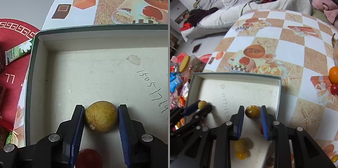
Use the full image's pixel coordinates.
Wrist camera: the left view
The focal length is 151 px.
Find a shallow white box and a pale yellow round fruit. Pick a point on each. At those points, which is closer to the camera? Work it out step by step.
Shallow white box: at (132, 30), depth ~ 13.0 cm
Pale yellow round fruit: at (101, 116), depth ~ 10.5 cm
Depths: 10.5 < 13.0
Closer to the camera: pale yellow round fruit
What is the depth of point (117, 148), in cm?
11.8
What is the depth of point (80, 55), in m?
0.150
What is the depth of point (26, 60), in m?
0.364
